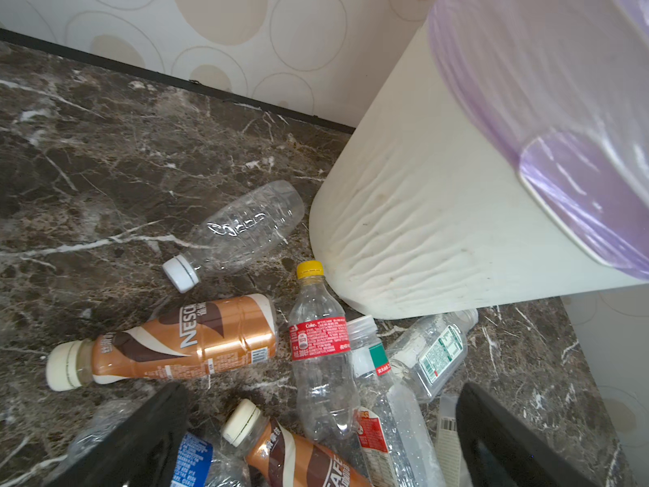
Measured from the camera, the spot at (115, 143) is 29 cm away.
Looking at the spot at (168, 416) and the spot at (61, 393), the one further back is the spot at (61, 393).
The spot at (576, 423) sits 47 cm from the camera.
